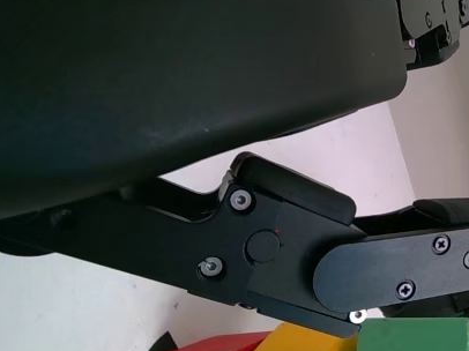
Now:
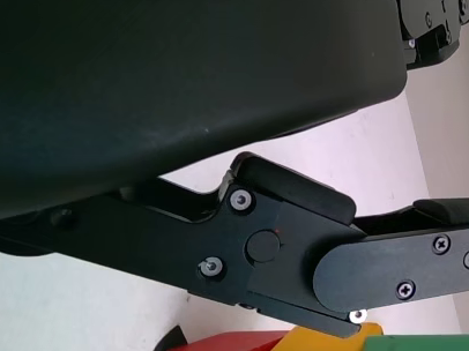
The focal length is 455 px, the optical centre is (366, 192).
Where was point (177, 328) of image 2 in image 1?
[166, 334]
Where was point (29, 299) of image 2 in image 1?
[24, 314]
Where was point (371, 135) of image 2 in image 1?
[351, 138]
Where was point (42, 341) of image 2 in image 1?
out of view
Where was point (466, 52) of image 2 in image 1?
hidden
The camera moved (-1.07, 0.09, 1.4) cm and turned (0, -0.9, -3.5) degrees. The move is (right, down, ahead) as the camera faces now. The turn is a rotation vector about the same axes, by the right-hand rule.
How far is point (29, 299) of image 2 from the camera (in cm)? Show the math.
Match in image 1: (24, 314)
Lens distortion: small
With the camera's turn undone = (24, 314) rotated by (0, 0.9, 3.5) degrees = (28, 292)
Parallax in y = 292 − 299 = -7 px, too small to triangulate
Depth by eye ≈ 14.7 cm
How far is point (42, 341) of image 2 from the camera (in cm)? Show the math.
Match in image 1: out of view, so can't triangulate
Depth by eye ≈ 14.9 cm
